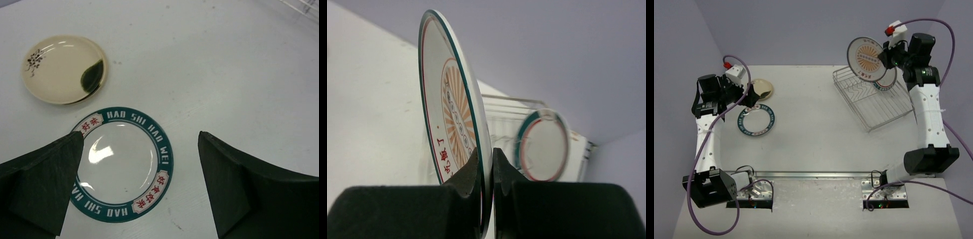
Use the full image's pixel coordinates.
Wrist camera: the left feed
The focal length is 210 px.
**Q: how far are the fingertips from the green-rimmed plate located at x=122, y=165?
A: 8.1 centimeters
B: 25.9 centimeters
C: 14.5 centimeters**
B

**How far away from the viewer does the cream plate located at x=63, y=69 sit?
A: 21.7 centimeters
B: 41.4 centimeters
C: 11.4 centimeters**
B

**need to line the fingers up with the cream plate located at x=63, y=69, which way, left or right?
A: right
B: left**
B

